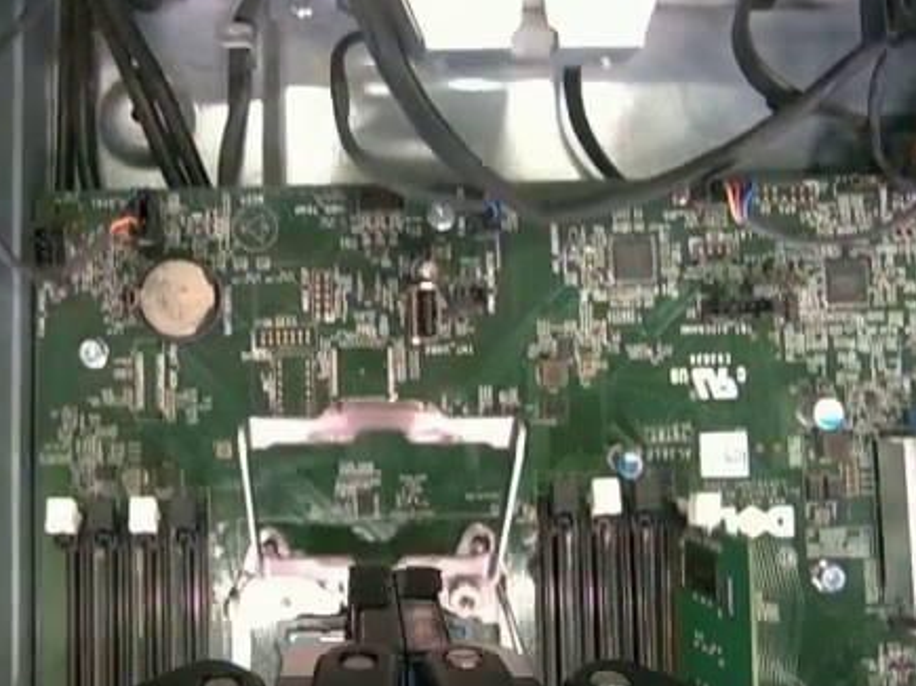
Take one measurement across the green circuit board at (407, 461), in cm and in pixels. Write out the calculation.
True size ≈ 22.5 cm
Edges: (37, 453), (877, 473)
Size in pixels = √((877 - 37)² + (473 - 453)²) = 840 px
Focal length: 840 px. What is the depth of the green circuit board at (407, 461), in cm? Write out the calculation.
Distance from the camera = focal length × true size / size in pixels = 840 × 22.5 / 840 = 22.5 cm
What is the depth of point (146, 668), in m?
0.213
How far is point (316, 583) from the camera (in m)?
0.215
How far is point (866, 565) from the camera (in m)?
0.221
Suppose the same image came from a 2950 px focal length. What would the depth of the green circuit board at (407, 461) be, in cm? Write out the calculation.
Distance from the camera = focal length × true size / size in pixels = 2950 × 22.5 / 840 = 79.0 cm
